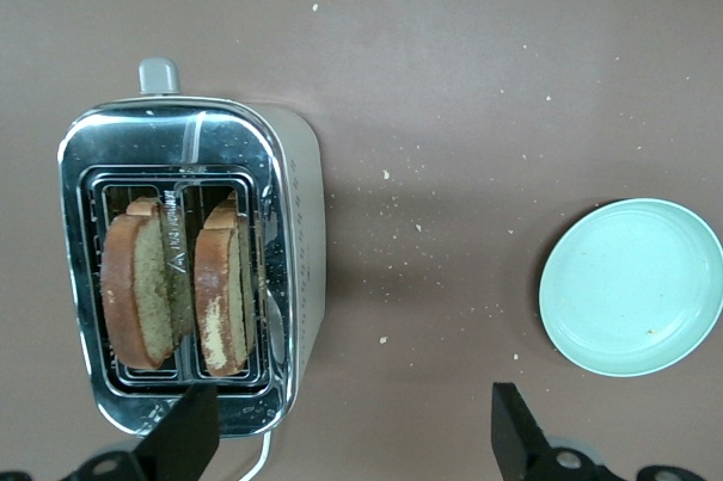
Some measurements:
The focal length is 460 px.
How much do the fingers need to go left or right to get in line with the blue plate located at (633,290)? Give it in cm. Answer: right by 28 cm
For the fingertips, which is closer: the toaster or the slice located at (134,281)? Answer: the slice
Is the gripper going to be short of the blue plate even after moving 50 cm in the direction it points? Answer: no
